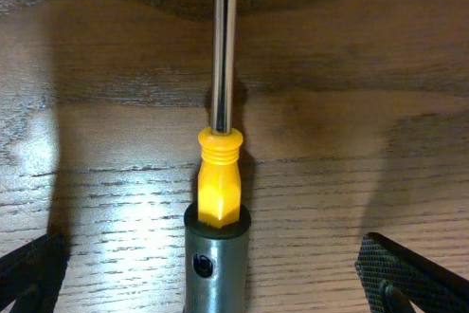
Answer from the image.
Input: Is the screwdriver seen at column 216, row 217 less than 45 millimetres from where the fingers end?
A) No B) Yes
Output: B) Yes
